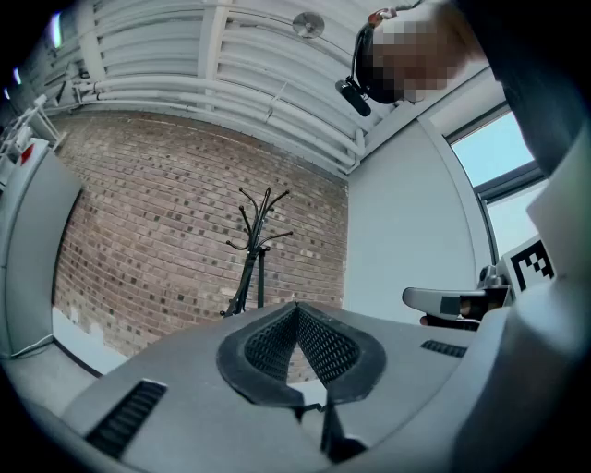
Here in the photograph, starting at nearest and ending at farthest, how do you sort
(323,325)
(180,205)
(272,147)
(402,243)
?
(323,325) < (180,205) < (402,243) < (272,147)

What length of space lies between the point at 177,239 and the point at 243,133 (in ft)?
3.93

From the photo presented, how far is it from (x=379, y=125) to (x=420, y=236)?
1.30m

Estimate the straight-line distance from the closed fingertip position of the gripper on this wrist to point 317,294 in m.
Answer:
1.14

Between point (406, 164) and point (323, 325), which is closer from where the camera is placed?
point (323, 325)

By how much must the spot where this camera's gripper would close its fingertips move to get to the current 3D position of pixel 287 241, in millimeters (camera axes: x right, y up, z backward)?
(-70, 0, -1029)

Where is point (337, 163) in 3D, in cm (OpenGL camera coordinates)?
(47.5, 81.2, -143.0)

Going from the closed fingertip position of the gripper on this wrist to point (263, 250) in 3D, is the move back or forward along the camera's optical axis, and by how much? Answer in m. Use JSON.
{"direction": "forward", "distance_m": 0.544}

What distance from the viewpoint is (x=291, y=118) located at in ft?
3.57

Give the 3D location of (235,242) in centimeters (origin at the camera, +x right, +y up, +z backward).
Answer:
(-43.0, -5.4, -96.4)

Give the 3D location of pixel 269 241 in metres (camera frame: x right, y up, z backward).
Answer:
(-0.203, -0.051, -1.071)

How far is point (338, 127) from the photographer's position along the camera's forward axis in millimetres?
1335

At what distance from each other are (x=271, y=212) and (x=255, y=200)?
0.17 m

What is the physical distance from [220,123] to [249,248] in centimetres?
140.8

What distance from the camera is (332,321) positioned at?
75mm

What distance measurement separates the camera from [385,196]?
116.7 cm

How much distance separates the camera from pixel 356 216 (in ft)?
4.66

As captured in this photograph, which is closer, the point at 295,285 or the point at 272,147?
the point at 295,285

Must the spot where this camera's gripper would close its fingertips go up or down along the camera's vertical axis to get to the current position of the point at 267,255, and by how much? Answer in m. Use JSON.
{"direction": "down", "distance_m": 0.102}

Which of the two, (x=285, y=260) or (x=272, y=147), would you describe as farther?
(x=272, y=147)

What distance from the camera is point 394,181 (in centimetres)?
110.2

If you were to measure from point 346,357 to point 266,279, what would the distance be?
3.301 feet

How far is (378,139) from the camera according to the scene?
1185 mm

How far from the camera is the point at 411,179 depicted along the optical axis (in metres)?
0.95

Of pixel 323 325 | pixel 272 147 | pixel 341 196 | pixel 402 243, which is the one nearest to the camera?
pixel 323 325

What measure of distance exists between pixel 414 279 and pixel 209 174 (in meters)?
1.74

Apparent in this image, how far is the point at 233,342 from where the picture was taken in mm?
55
